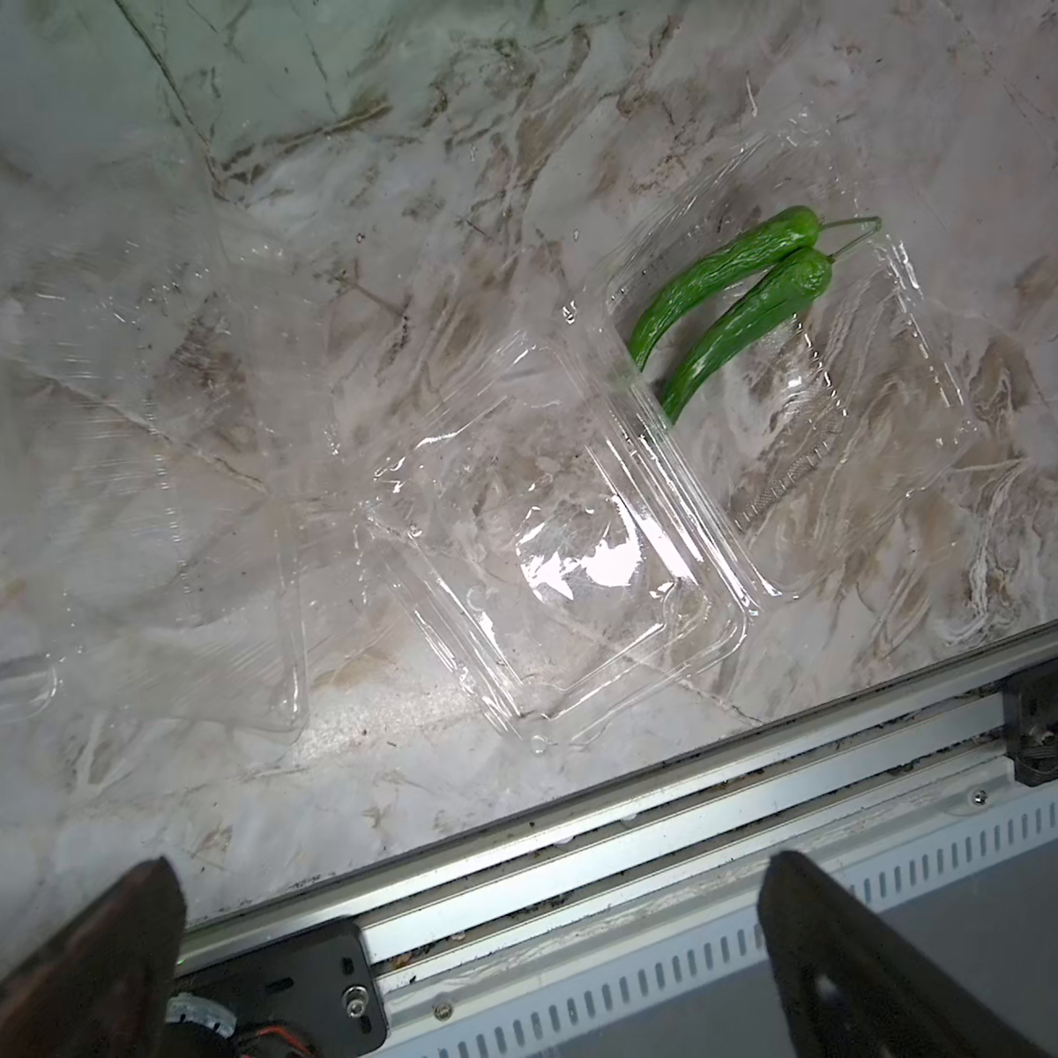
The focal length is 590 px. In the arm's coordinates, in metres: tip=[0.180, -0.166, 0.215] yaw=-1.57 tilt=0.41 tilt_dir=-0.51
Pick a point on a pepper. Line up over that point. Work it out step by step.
Pepper: at (786, 229)
Spot straight below the gripper: (389, 605)
Gap right in the picture ~ 0.184 m
Gap up in the picture ~ 0.166 m
Picture right, in the arm's axes = (cos(yaw), sin(yaw)) = (cos(-1.57), sin(-1.57)) = (0.001, -1.000)
Picture up, in the arm's axes = (-sin(yaw), cos(yaw)) = (1.000, 0.001)
Move = gap right * picture right + gap up * picture up = 0.184 * (0.001, -1.000) + 0.166 * (1.000, 0.001) = (0.166, -0.184) m
Goal = tip + move = (0.180, -0.166) + (0.166, -0.184) = (0.346, -0.350) m
Length of the move = sqrt(0.166**2 + (-0.184)**2) = 0.248 m
Lined up before the move (within 0.02 m)? 0.248 >= 0.02, so no
